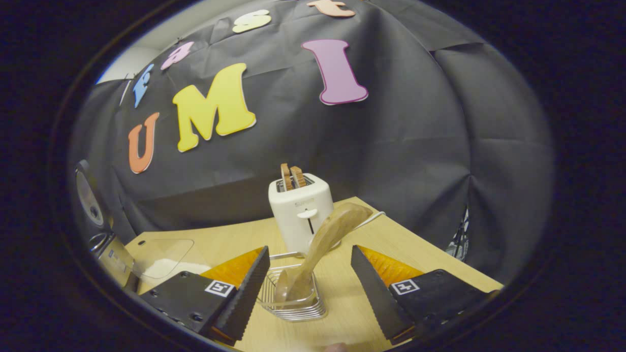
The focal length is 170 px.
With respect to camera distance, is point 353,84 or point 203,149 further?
point 203,149

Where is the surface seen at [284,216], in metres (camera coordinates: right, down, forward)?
(-0.052, 0.085, 0.301)

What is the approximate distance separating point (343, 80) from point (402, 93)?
0.208 metres

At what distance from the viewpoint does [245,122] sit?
0.482 m

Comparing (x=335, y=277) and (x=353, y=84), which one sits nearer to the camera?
(x=335, y=277)

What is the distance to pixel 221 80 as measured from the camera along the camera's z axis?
450mm

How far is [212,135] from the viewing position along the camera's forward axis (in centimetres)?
49.2

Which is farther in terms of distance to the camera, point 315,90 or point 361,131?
point 361,131

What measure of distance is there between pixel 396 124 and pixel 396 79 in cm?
19.4

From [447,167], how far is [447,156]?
4.5 cm

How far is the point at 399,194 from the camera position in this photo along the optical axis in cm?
54.6

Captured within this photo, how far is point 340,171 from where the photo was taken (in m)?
0.557

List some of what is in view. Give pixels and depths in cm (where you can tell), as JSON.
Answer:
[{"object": "white toaster", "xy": [301, 211], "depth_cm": 30.2}, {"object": "cooker", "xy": [103, 244]}, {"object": "wire chopstick holder", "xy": [293, 302]}, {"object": "wooden spoon", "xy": [329, 234]}]

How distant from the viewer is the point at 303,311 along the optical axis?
5.12 inches

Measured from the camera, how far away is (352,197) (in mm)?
608

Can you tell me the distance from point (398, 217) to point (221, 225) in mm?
698

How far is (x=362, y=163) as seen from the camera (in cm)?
54.7

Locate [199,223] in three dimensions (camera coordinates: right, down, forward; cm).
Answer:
(-49.0, 22.4, 57.2)
